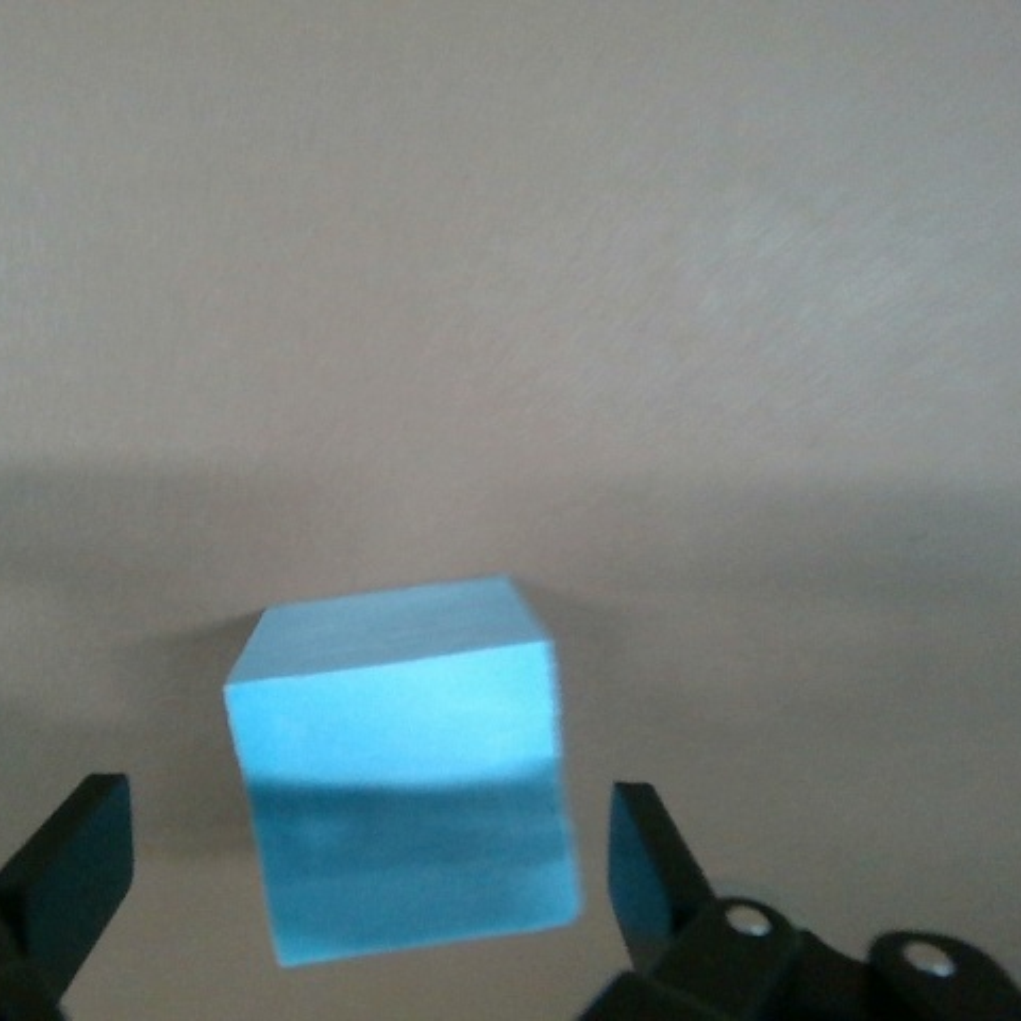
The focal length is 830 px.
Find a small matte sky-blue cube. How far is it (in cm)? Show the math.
Location: (396, 713)
Endpoints: (248, 791), (559, 746)
Size in pixels = √((559 − 248)² + (791 − 746)²) = 314 px
Physical size ≈ 5.7 cm
Distance = focal length × physical size ÷ size in pixels = 830 × 5.7 ÷ 314 = 15.1 cm
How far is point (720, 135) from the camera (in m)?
0.190
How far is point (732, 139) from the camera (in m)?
0.190
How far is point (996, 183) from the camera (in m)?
0.197
